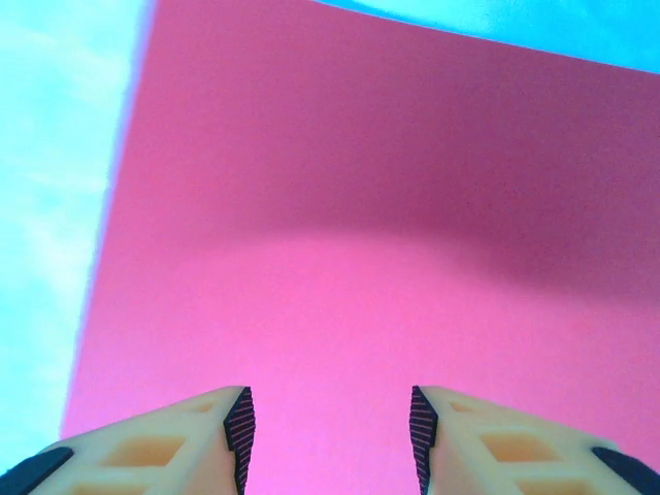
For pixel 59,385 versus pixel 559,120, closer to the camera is pixel 559,120.
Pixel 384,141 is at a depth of 132 millimeters.
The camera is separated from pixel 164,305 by 189 millimeters.
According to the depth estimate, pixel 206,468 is 67 millimeters from the camera.
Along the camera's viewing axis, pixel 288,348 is 167 millimeters out.
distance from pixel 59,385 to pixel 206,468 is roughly 226 millimeters
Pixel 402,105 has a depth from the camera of 127 millimeters.
